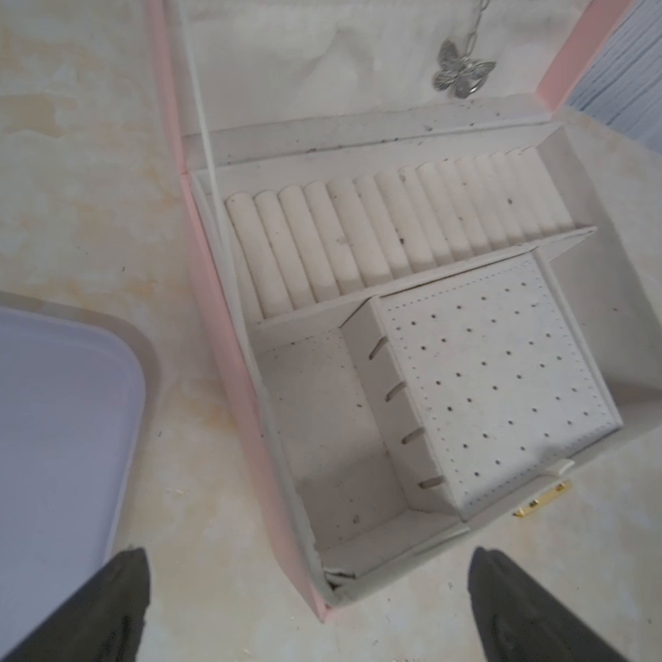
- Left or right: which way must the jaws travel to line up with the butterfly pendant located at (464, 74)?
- right
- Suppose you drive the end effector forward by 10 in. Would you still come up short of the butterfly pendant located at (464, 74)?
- no
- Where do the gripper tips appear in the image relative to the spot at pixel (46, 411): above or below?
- below
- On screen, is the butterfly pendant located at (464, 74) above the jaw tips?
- yes
